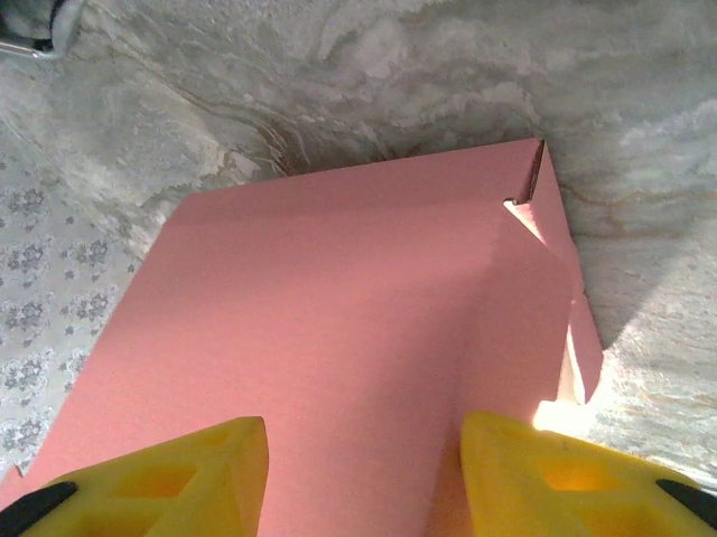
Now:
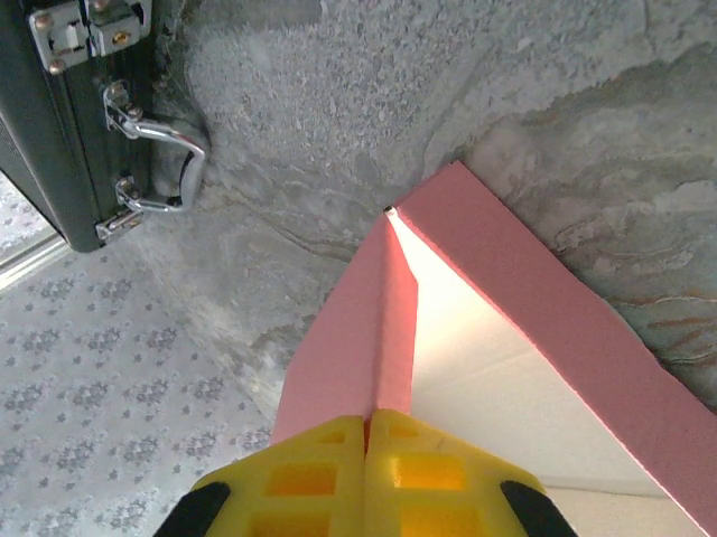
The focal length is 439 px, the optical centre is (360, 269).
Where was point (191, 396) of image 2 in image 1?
[72, 261]
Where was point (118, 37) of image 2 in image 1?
out of view
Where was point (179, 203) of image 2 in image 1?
[50, 48]
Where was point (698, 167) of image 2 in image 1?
[508, 72]
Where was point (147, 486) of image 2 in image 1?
[39, 348]
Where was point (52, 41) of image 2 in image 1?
out of view
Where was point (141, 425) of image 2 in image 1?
[20, 292]
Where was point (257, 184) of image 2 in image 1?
[149, 38]
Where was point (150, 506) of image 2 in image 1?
[47, 365]
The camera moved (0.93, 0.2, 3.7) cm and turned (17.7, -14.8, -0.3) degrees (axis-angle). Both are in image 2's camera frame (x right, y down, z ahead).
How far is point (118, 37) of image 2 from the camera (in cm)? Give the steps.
Match in image 1: out of view, so can't triangulate
Depth by eye ≈ 14.7 cm
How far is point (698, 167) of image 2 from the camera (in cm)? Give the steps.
Match in image 1: (508, 72)
Lens distortion: small
Corrected for the turn = (508, 72) rotated by (-17.7, 14.8, 0.3) degrees = (630, 207)
Shift in x = 630 − 698 = -68 px
Pixels from centre = 630 − 360 = 270 px
Depth = (focal length × move right − pixels from centre × move ahead) ÷ shift = (439 × 0.93 − 270 × 3.7) ÷ (-68) = (408.27 − 999) ÷ (-68) = -590.73 ÷ (-68) = 8.7 cm
